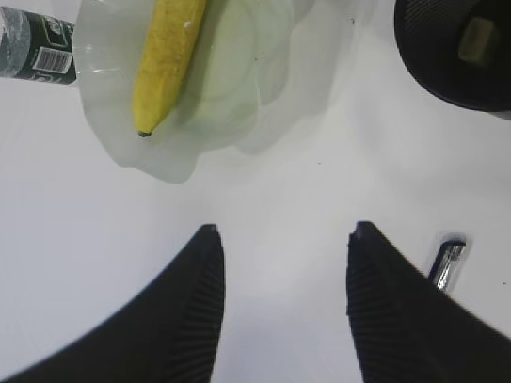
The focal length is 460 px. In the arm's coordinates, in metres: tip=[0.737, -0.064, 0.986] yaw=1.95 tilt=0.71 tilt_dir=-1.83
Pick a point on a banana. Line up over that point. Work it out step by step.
Banana: at (172, 25)
Going straight down, the gripper lands at: (456, 172)
Error right in the picture ≈ -0.211 m
Error up in the picture ≈ 0.109 m
Picture right, in the arm's axes = (cos(yaw), sin(yaw)) = (cos(1.95), sin(1.95)) = (-0.370, 0.929)
Picture up, in the arm's axes = (-sin(yaw), cos(yaw)) = (-0.929, -0.370)
Move = error right × picture right + error up × picture up = -0.211 × (-0.370, 0.929) + 0.109 × (-0.929, -0.370) = (-0.023, -0.236) m
Goal = tip + move = (0.737, -0.064) + (-0.023, -0.236) = (0.714, -0.300) m
Length of the move = √((-0.023)² + (-0.236)²) = 0.237 m
Lined up to begin with (within 0.02 m)? 0.237 ≥ 0.02, so no
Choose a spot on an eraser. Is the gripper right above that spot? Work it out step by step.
Eraser: at (476, 37)
Going straight down, the gripper lands at: (456, 172)
Error right in the picture ≈ 0.017 m
Error up in the picture ≈ 0.075 m
Picture right, in the arm's axes = (cos(yaw), sin(yaw)) = (cos(1.95), sin(1.95)) = (-0.370, 0.929)
Picture up, in the arm's axes = (-sin(yaw), cos(yaw)) = (-0.929, -0.370)
Move = error right × picture right + error up × picture up = 0.017 × (-0.370, 0.929) + 0.075 × (-0.929, -0.370) = (-0.076, -0.012) m
Goal = tip + move = (0.737, -0.064) + (-0.076, -0.012) = (0.661, -0.076) m
Length of the move = √((-0.076)² + (-0.012)²) = 0.077 m
Lined up (within 0.02 m)? 0.077 ≥ 0.02, so no
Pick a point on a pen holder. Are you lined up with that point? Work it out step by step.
Pen holder: at (497, 25)
Going straight down, the gripper lands at: (456, 172)
Error right in the picture ≈ 0.022 m
Error up in the picture ≈ 0.086 m
Picture right, in the arm's axes = (cos(yaw), sin(yaw)) = (cos(1.95), sin(1.95)) = (-0.370, 0.929)
Picture up, in the arm's axes = (-sin(yaw), cos(yaw)) = (-0.929, -0.370)
Move = error right × picture right + error up × picture up = 0.022 × (-0.370, 0.929) + 0.086 × (-0.929, -0.370) = (-0.088, -0.011) m
Goal = tip + move = (0.737, -0.064) + (-0.088, -0.011) = (0.649, -0.075) m
Length of the move = √((-0.088)² + (-0.011)²) = 0.089 m
Lined up (within 0.02 m)? 0.089 ≥ 0.02, so no
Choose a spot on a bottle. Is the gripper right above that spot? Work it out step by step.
Bottle: at (26, 54)
Going straight down, the gripper lands at: (456, 172)
Error right in the picture ≈ -0.338 m
Error up in the picture ≈ 0.090 m
Picture right, in the arm's axes = (cos(yaw), sin(yaw)) = (cos(1.95), sin(1.95)) = (-0.370, 0.929)
Picture up, in the arm's axes = (-sin(yaw), cos(yaw)) = (-0.929, -0.370)
Move = error right × picture right + error up × picture up = -0.338 × (-0.370, 0.929) + 0.090 × (-0.929, -0.370) = (0.041, -0.347) m
Goal = tip + move = (0.737, -0.064) + (0.041, -0.347) = (0.778, -0.411) m
Length of the move = √(0.041² + (-0.347)²) = 0.349 m
Lined up (within 0.02 m)? 0.349 ≥ 0.02, so no
